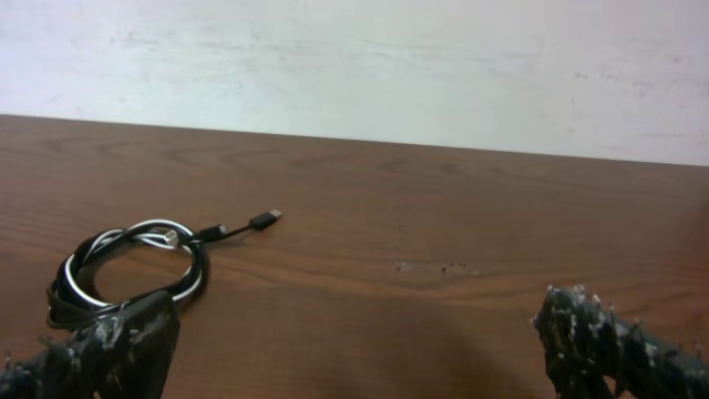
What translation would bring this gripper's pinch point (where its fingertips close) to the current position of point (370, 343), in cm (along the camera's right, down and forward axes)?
(1.5, 7.8, 18.4)

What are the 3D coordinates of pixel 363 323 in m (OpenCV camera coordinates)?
(0.010, 0.102, 0.293)

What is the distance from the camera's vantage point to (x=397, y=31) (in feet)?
1.702

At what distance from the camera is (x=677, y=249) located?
1.268ft

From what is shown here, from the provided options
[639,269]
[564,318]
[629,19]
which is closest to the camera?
[564,318]

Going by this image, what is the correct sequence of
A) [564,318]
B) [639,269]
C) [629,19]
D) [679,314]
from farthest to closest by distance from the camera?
[629,19]
[639,269]
[679,314]
[564,318]

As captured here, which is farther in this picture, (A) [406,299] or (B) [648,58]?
(B) [648,58]

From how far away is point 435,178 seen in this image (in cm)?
50.2

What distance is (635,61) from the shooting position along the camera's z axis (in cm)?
50.7

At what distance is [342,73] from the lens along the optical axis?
1.824 feet

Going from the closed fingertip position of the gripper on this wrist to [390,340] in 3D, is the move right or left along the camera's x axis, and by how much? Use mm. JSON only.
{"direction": "right", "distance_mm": 31}

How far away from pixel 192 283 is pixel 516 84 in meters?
0.512

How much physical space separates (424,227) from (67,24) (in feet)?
2.086

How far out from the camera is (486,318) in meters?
0.300

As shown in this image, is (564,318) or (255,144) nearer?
(564,318)

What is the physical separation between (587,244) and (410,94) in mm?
319

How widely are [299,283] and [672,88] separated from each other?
600 millimetres

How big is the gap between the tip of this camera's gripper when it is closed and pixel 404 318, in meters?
0.219

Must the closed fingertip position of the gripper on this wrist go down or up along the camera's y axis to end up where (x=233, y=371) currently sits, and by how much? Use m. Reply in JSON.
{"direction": "down", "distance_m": 0.089}

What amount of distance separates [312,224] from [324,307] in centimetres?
12.0

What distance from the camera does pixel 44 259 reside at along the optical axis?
343 mm

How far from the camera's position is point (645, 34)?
490mm

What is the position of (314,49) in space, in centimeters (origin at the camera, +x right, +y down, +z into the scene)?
(-5.6, -22.4, 54.2)

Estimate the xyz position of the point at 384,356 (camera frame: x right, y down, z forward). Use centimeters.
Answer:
(2.5, 11.9, 26.9)

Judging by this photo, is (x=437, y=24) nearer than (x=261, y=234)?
No

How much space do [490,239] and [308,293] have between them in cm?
20.6

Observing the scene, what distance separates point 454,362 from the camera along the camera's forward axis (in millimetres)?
266
